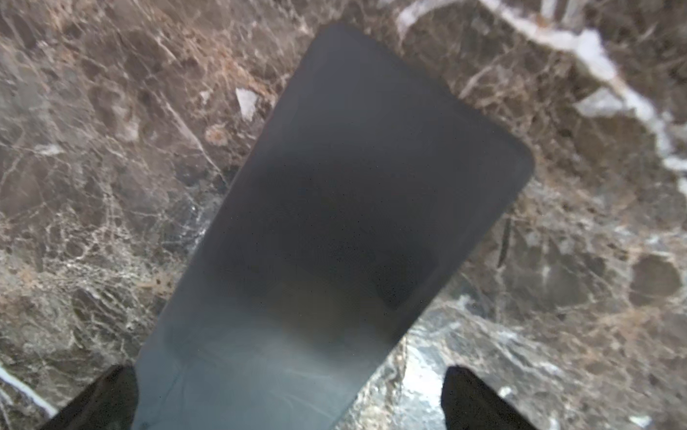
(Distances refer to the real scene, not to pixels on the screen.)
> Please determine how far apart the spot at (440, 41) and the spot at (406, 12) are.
1.4 cm
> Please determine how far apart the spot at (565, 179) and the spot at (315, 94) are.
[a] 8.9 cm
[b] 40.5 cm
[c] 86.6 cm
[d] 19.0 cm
a
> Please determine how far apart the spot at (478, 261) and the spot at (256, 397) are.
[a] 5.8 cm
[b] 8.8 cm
b
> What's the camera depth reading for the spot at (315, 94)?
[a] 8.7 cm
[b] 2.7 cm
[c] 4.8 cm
a
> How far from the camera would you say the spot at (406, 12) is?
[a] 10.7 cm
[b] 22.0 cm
a
